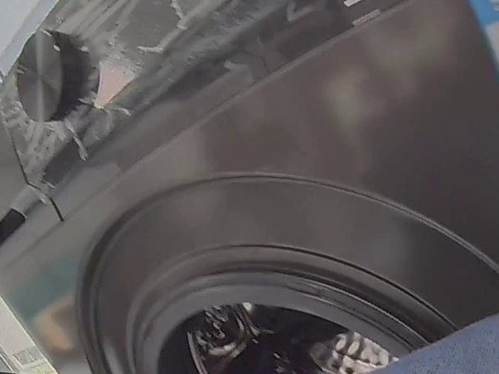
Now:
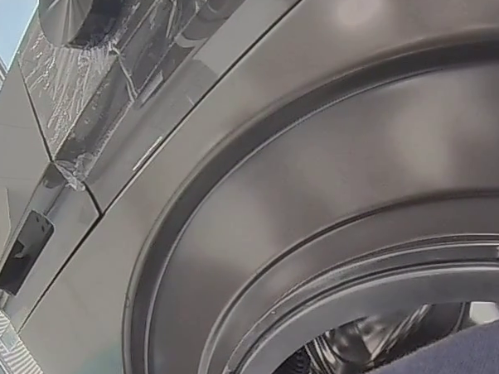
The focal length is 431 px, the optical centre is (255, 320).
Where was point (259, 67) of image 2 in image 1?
[160, 161]
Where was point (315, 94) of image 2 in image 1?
[192, 183]
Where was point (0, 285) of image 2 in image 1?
out of view
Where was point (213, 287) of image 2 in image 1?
[136, 273]
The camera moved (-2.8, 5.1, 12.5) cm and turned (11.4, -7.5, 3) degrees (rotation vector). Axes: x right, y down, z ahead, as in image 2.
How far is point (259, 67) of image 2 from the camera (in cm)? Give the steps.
In image 1: (160, 161)
Lens distortion: too large to triangulate
Depth: about 14.5 cm
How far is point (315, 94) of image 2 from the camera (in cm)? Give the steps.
In image 1: (192, 183)
Lens distortion: too large to triangulate
Depth: about 14.3 cm
